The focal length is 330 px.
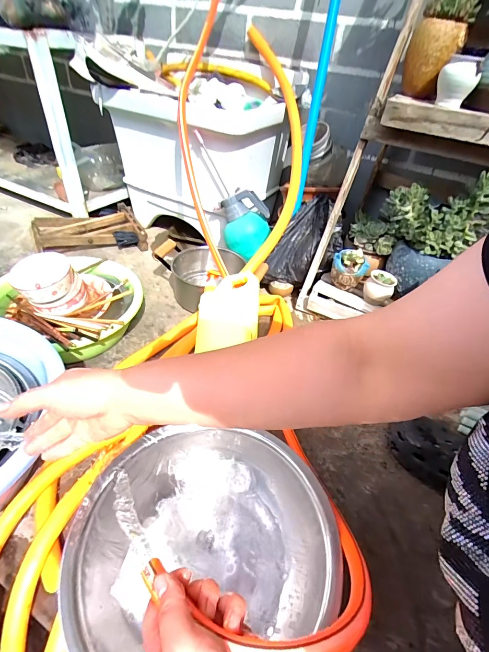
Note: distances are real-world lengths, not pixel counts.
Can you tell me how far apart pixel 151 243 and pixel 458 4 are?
1.008 metres

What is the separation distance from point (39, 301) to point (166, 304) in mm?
324

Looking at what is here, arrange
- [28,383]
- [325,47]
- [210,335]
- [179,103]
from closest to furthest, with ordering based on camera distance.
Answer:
[28,383] < [210,335] < [179,103] < [325,47]

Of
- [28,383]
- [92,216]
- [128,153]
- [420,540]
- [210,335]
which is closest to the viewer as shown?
[420,540]

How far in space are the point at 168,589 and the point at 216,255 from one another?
2.260 ft

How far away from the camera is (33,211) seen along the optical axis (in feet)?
4.247

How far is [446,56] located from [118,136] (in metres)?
0.916

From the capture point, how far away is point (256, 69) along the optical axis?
105.5 centimetres

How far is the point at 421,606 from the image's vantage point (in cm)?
48.0

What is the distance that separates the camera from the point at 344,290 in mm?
920

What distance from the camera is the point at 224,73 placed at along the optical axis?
107.1cm

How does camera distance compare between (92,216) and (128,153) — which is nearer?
(128,153)

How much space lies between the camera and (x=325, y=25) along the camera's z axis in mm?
955

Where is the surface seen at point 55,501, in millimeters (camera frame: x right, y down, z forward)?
(-295, 275, 518)

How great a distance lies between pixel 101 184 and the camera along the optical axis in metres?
1.401

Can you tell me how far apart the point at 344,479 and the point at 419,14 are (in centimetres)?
96.9

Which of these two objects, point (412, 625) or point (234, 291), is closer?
point (412, 625)

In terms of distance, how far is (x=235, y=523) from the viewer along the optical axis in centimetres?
52.6

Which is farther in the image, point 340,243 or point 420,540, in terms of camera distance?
point 340,243

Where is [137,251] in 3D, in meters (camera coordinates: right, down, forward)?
(-0.369, -0.256, 1.139)

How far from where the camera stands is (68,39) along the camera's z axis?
3.025ft

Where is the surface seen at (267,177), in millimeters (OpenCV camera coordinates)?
(78, -497, 1107)

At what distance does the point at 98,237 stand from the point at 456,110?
1.021 meters
